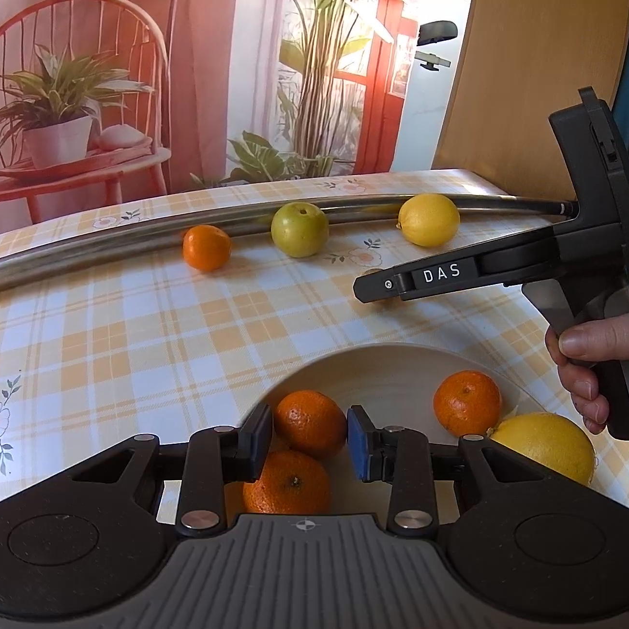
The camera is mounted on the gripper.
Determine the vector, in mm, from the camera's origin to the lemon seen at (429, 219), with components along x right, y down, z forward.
(115, -100, 313)
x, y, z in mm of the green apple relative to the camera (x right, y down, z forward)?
(-4, -80, 281)
